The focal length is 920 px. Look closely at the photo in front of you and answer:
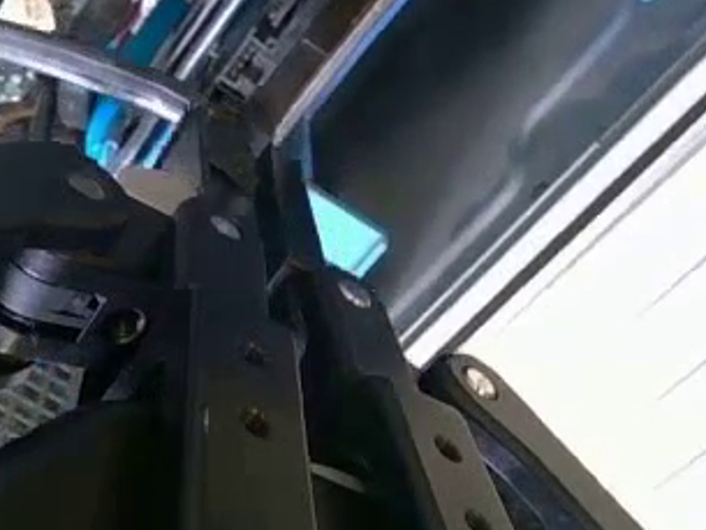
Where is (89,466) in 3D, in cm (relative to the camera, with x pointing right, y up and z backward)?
(-2.3, -1.7, -7.7)

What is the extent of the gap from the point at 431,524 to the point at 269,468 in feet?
0.049

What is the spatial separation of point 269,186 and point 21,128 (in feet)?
0.432

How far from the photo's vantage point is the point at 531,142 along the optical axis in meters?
0.205

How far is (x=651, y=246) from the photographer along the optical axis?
1.248 ft

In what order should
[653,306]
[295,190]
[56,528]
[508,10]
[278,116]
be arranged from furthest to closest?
[653,306]
[508,10]
[278,116]
[295,190]
[56,528]

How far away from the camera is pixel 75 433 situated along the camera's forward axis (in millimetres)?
79

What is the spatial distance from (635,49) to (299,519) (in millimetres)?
142

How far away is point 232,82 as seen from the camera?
175 mm

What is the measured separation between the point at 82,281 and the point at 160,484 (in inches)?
1.30

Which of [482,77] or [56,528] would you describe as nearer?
[56,528]

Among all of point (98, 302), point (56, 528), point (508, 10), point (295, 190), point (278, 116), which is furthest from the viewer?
point (508, 10)

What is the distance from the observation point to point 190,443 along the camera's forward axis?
0.252ft

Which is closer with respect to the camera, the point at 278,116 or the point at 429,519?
the point at 429,519

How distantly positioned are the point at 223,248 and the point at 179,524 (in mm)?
46

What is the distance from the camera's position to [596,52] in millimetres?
203

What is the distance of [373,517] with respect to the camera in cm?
9.0

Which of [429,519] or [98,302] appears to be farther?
[98,302]

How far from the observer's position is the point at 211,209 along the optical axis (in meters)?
0.118

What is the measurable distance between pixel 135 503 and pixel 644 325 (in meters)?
0.351

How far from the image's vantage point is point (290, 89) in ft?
0.580

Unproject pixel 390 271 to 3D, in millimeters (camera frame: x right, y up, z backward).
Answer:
(8, -1, -220)

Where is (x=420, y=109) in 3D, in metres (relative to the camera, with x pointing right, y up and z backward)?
(0.018, 0.043, -0.255)
